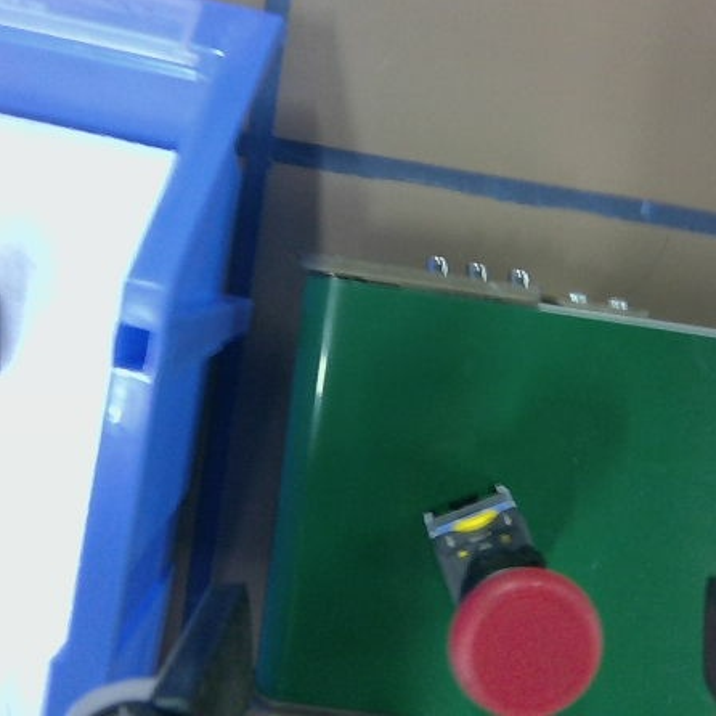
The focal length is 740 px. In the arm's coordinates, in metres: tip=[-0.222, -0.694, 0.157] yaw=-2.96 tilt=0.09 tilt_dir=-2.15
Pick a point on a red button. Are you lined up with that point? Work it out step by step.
Red button: at (525, 636)
Where the gripper would land: (435, 488)
Error right in the image ≈ 0.019 m
Error up in the image ≈ -0.026 m
Image right, in the arm's axes = (cos(yaw), sin(yaw)) = (cos(-2.96), sin(-2.96)) = (-0.984, -0.181)
Image up, in the arm's axes = (-sin(yaw), cos(yaw)) = (0.181, -0.984)
Move = error right × image right + error up × image up = 0.019 × (-0.984, -0.181) + (-0.026) × (0.181, -0.984) = (-0.023, 0.022) m
Goal = tip + move = (-0.222, -0.694) + (-0.023, 0.022) = (-0.245, -0.672) m
Distance to move = √((-0.023)² + 0.022²) = 0.032 m
Lined up (within 0.02 m)? 0.032 ≥ 0.02, so no
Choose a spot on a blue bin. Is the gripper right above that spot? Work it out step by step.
Blue bin: at (100, 56)
Where the gripper would land: (435, 488)
Error right in the image ≈ -0.107 m
Error up in the image ≈ 0.145 m
Image right, in the arm's axes = (cos(yaw), sin(yaw)) = (cos(-2.96), sin(-2.96)) = (-0.984, -0.181)
Image up, in the arm's axes = (-sin(yaw), cos(yaw)) = (0.181, -0.984)
Move = error right × image right + error up × image up = -0.107 × (-0.984, -0.181) + 0.145 × (0.181, -0.984) = (0.132, -0.123) m
Goal = tip + move = (-0.222, -0.694) + (0.132, -0.123) = (-0.090, -0.817) m
Distance to move = √(0.132² + (-0.123)²) = 0.180 m
Lined up (within 0.02 m)? 0.180 ≥ 0.02, so no
